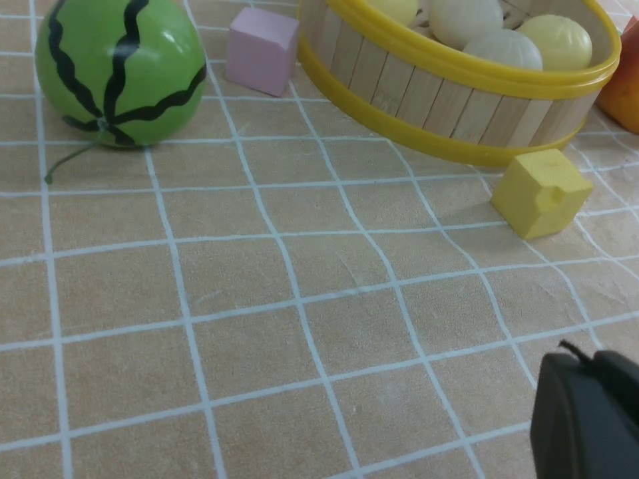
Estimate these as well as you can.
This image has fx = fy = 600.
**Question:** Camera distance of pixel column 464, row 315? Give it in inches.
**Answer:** 11.3

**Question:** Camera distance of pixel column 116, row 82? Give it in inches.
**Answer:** 10.6

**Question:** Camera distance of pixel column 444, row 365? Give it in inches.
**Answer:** 10.4

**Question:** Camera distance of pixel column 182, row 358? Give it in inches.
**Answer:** 9.4

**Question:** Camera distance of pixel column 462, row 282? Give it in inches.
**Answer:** 11.8

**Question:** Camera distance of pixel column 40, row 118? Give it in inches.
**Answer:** 12.2

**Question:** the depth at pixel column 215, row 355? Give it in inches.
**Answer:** 9.5

